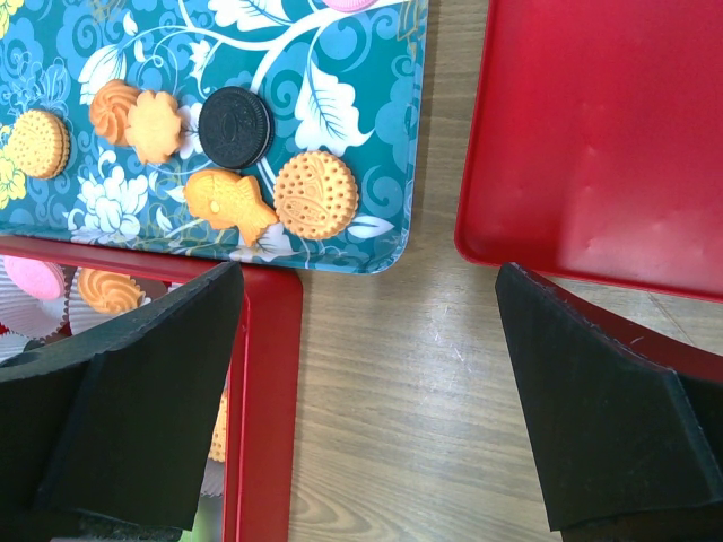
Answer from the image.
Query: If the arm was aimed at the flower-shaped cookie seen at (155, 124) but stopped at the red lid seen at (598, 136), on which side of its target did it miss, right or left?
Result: right
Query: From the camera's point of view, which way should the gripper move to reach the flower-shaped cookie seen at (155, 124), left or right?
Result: left
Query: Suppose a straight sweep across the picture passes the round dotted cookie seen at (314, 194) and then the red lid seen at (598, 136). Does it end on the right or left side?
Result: right
